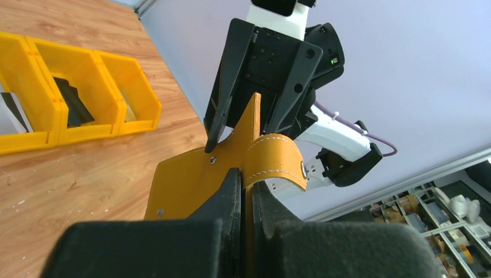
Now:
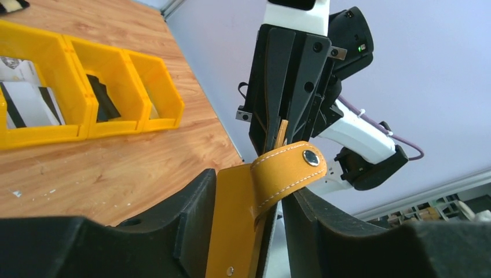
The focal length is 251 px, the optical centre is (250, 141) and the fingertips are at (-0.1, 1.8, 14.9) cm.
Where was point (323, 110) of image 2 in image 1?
[299, 116]
